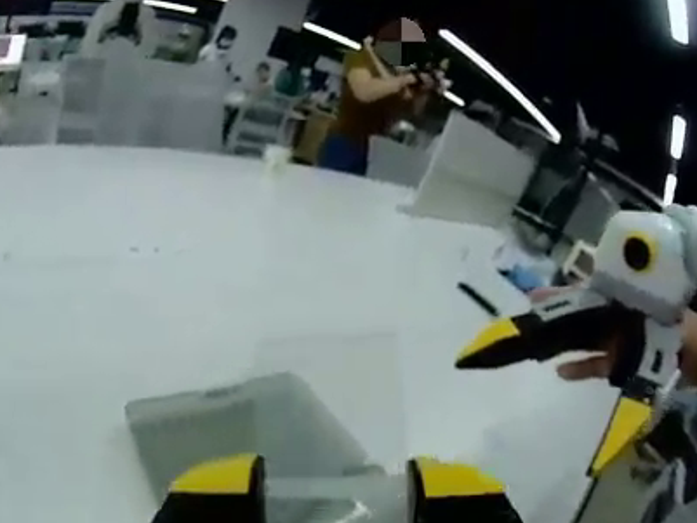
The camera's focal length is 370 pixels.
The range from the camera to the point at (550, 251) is 71.1 inches.
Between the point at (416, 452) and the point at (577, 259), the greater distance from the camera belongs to the point at (577, 259).
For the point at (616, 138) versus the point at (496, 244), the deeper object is the point at (616, 138).
